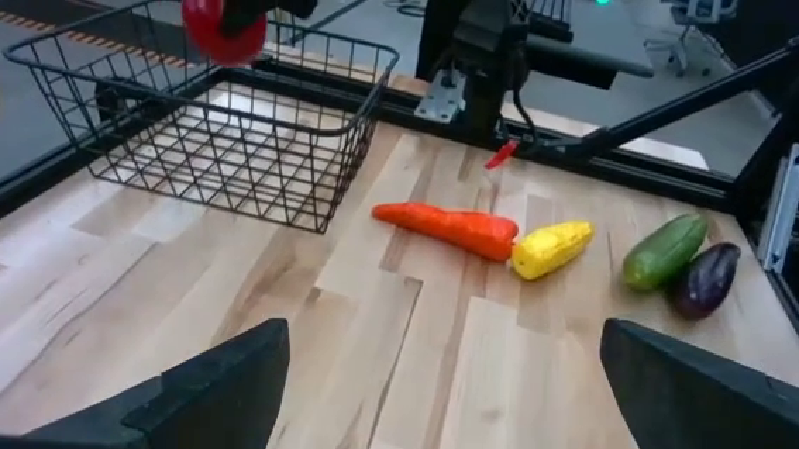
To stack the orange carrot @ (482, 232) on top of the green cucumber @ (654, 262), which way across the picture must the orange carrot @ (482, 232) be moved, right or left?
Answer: Right.
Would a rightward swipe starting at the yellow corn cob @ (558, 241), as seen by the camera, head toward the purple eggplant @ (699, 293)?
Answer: Yes.
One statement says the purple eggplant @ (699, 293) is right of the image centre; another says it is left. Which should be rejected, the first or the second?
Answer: The second.
